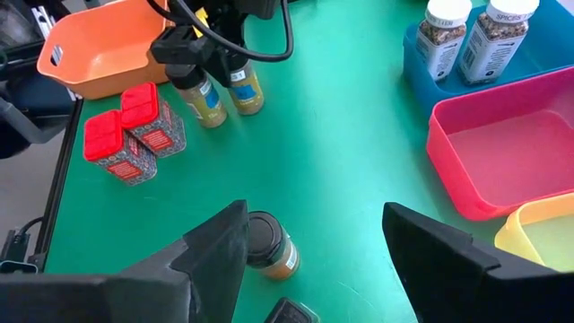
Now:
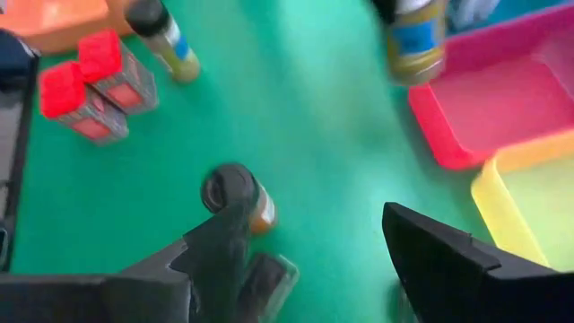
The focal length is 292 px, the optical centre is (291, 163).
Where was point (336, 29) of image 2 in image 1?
[355, 82]
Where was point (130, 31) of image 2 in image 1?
[166, 81]
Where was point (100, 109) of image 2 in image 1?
[135, 153]
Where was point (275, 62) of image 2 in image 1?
[298, 111]
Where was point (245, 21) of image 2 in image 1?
[270, 74]
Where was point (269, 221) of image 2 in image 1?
[292, 266]
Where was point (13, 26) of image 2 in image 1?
[61, 75]
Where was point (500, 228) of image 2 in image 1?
hidden
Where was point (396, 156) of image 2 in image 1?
[416, 205]
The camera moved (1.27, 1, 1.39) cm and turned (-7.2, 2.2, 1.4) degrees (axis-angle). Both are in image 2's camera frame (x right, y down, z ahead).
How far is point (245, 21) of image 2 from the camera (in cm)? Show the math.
Same point in image 1: (270, 74)
Lens distortion: small
Without the rotation = (270, 74) rotated by (7.2, -2.2, -1.4) degrees = (255, 32)
Shift in y = 32 − 21 = 11 px
Pixels from centre = 32 − 163 = -131 px
Depth = (focal length × move down − pixels from centre × move ahead) ÷ shift = (292 × 1 − (-131) × 1.39) ÷ 11 = (292 − (-182.09)) ÷ 11 = 474.09 ÷ 11 = 43.1 cm
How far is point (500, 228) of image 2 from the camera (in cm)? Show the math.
Same point in image 1: hidden, so can't triangulate
Depth by eye ≈ 26.2 cm
